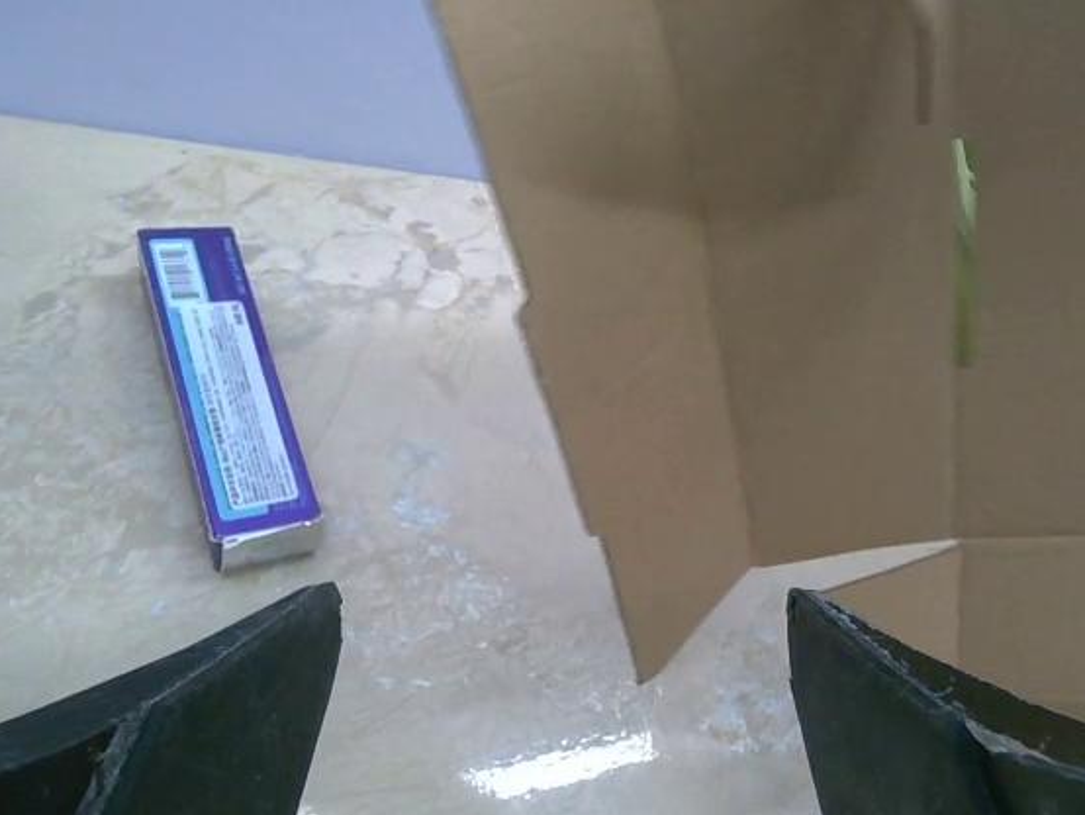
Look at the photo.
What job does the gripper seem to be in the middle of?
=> It isn't holding anything between its jaws, but it may be about to pick up the purple box or handle the brown one.
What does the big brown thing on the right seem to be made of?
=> It seems to be made of cardboard.
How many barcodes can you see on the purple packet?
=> There is one barcode visible on it.
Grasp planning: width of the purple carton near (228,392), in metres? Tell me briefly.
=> Maybe 0.048 m.
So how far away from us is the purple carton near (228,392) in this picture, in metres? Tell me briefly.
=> Around 0.371 m.
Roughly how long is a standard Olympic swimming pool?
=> 50 metres
